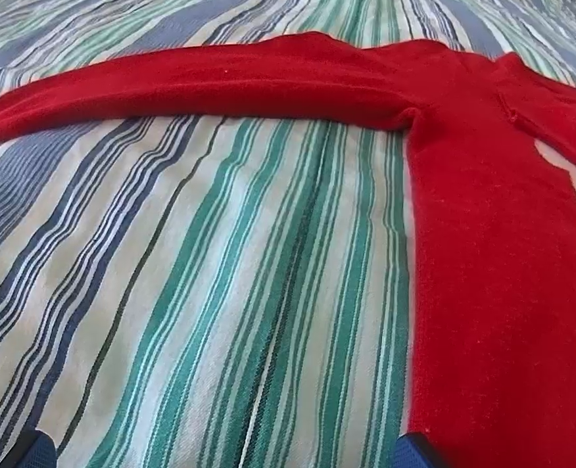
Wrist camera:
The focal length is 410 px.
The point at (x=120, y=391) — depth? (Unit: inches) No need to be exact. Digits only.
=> 5
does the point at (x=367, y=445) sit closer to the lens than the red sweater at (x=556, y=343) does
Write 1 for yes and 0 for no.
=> 1
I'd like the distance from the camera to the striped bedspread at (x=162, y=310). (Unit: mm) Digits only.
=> 140
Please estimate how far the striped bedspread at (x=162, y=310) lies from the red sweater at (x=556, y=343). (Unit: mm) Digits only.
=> 155
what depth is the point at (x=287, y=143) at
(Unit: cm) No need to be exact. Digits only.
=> 22
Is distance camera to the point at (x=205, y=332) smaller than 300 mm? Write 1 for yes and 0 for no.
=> 1
